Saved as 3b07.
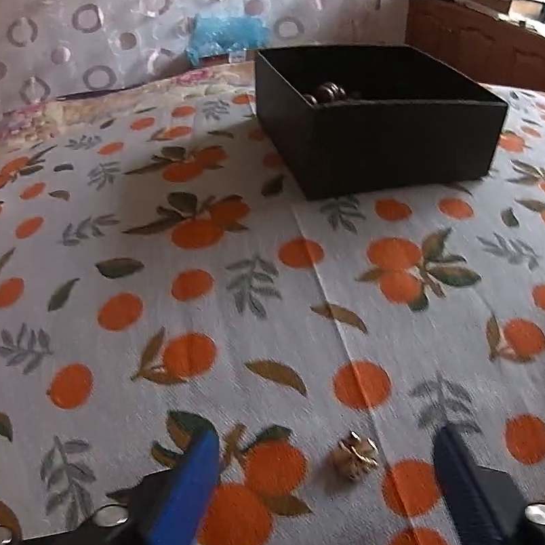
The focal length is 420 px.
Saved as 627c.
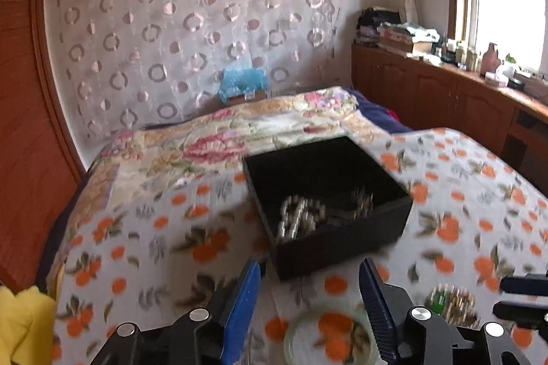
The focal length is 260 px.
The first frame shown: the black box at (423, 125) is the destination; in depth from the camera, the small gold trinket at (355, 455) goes farther
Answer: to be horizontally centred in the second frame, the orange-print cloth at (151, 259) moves right.
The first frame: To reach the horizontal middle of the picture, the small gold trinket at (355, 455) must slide left.
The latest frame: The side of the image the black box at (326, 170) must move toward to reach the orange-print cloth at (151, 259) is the left.
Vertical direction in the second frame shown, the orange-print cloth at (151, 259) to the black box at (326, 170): up.
